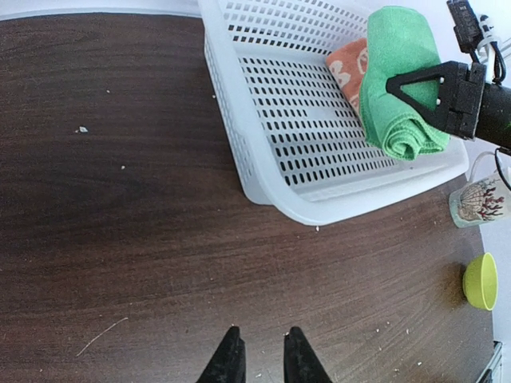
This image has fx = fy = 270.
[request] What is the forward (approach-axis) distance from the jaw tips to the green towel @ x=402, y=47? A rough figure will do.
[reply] About 20 centimeters.
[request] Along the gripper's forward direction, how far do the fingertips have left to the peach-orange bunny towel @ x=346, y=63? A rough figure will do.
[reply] Looks like 31 centimeters.
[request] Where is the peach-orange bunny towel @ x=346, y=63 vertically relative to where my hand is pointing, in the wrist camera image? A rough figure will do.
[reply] Just 12 centimeters up.
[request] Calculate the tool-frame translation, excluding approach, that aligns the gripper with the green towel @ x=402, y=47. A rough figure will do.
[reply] To center the green towel @ x=402, y=47 on the tool axis, the gripper moves 14 centimeters right and 14 centimeters up.
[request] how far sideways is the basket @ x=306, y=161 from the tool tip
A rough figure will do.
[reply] 5 centimeters right or so.
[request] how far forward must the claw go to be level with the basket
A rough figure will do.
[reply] Around 22 centimeters to go.
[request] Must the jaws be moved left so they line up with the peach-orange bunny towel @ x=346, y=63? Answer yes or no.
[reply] no
